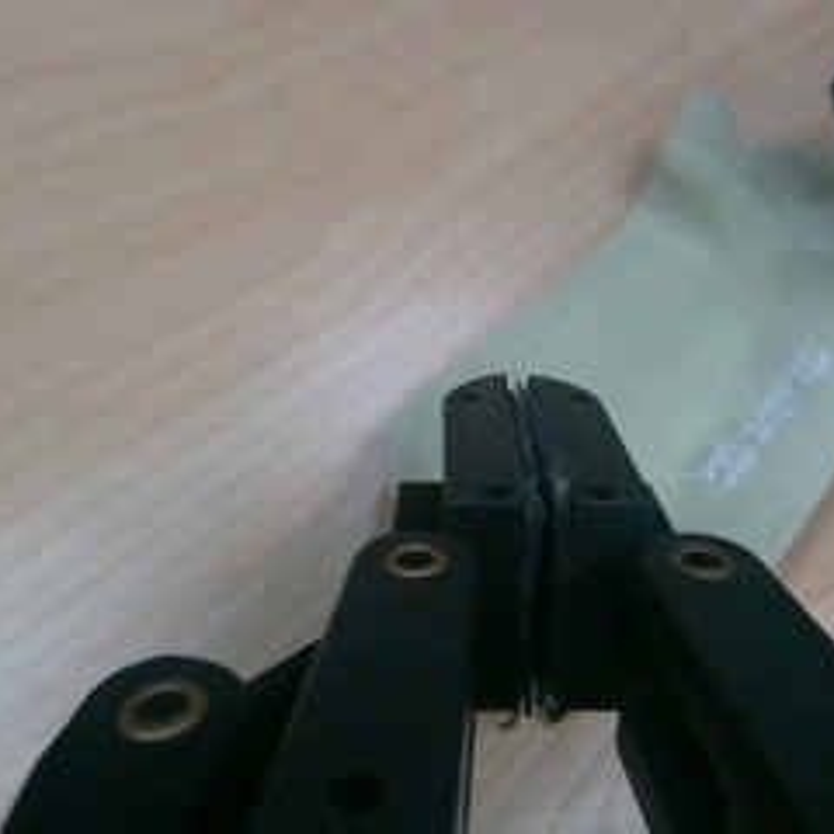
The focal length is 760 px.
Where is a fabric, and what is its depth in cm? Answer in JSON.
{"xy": [780, 276], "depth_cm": 19.7}
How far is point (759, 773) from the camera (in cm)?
5.2
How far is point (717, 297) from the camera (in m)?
0.19
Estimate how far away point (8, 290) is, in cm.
16.2
